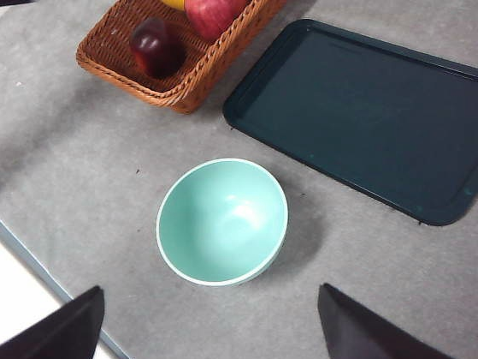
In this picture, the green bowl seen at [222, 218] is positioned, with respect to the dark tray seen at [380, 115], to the left.
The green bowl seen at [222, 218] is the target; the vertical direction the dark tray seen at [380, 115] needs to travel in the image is down.
